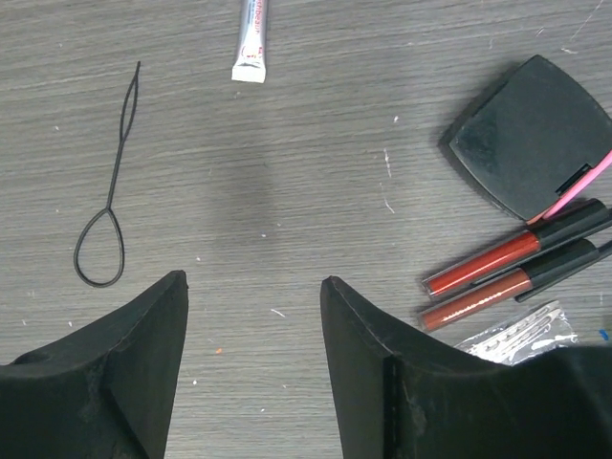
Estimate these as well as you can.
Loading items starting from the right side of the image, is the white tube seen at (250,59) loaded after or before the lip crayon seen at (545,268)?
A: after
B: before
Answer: A: after
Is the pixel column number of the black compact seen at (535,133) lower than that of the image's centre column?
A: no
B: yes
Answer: A: no
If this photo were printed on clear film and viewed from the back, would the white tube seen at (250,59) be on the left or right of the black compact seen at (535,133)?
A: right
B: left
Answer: A: right
